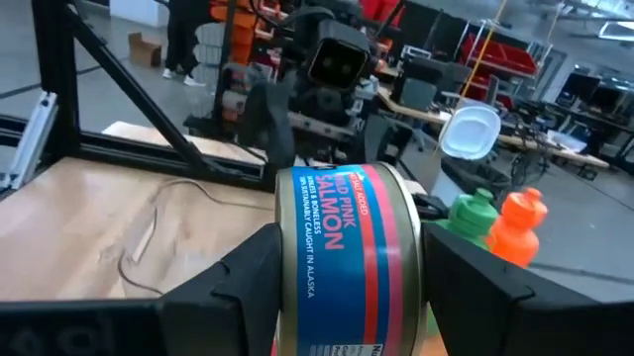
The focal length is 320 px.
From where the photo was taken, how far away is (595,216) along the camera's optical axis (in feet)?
11.805

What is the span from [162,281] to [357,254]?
1.164ft

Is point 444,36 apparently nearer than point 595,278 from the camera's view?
No

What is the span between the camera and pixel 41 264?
0.349 metres

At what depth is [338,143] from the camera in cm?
29.9

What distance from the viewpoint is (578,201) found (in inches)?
153.03

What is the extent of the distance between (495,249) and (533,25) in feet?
18.265

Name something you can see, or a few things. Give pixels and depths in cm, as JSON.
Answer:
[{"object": "can", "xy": [346, 262], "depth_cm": 9.3}]

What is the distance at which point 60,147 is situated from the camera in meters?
0.520

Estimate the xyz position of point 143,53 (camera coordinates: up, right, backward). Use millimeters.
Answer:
(1597, -2228, -3998)

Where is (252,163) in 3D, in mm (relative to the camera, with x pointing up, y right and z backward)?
(33, -134, -634)

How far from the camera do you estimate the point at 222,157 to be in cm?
63.0

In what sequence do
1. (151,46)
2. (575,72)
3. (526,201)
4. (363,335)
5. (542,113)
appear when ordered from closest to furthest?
1. (363,335)
2. (526,201)
3. (542,113)
4. (151,46)
5. (575,72)

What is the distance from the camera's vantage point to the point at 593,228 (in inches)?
126.93

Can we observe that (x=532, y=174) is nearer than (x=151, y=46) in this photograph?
Yes

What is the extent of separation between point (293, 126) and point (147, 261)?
0.265 m

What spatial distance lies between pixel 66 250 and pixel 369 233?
42.5 cm

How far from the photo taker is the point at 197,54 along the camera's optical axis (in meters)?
2.439
